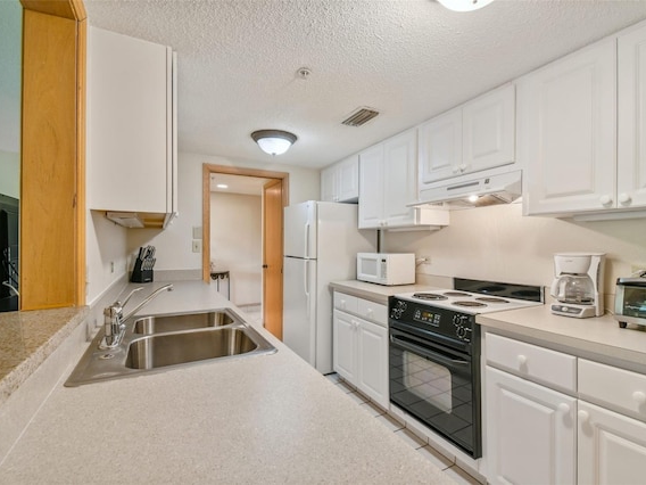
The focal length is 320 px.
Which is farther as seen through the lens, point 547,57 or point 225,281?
point 225,281

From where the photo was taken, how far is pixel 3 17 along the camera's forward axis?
126 centimetres

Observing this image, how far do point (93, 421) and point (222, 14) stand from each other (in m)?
1.45

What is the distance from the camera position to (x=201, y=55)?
1.58 m

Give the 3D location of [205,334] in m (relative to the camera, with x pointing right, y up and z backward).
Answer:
(-0.52, -0.40, -1.41)

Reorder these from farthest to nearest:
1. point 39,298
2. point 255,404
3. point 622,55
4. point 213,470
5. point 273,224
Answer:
point 273,224 > point 622,55 > point 39,298 > point 255,404 > point 213,470

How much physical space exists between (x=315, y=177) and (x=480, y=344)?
275 centimetres

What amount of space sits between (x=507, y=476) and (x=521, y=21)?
202 cm

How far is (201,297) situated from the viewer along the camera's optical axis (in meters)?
2.11

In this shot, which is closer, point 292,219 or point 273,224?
point 292,219

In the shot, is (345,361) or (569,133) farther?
(345,361)

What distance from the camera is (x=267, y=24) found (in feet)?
4.45

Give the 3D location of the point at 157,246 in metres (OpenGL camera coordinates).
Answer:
(-1.61, -0.04, -3.12)

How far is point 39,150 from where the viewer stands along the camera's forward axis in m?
1.07

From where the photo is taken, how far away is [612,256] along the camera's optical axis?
1.59 metres

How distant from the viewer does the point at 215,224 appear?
5.75 m

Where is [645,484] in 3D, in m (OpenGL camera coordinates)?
(1.08, -0.81, -1.04)

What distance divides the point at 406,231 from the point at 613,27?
1.89 metres

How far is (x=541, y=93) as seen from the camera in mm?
1621

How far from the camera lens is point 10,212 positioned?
129cm

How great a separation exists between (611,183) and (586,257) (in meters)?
0.36

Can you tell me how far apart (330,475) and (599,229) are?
1881 millimetres

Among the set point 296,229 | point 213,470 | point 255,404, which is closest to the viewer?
point 213,470
